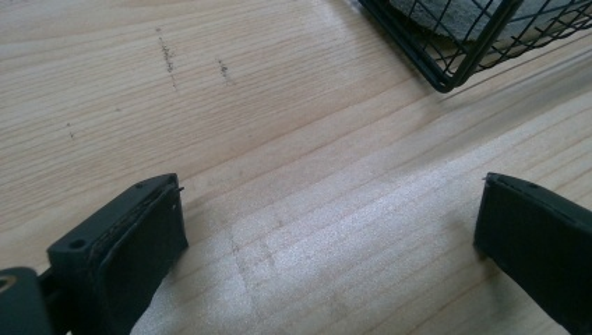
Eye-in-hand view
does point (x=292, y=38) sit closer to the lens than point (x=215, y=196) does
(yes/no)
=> No.
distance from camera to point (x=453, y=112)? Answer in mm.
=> Point (x=453, y=112) sits about 121 mm away.
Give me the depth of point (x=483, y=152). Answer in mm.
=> Somewhere near 113 mm.
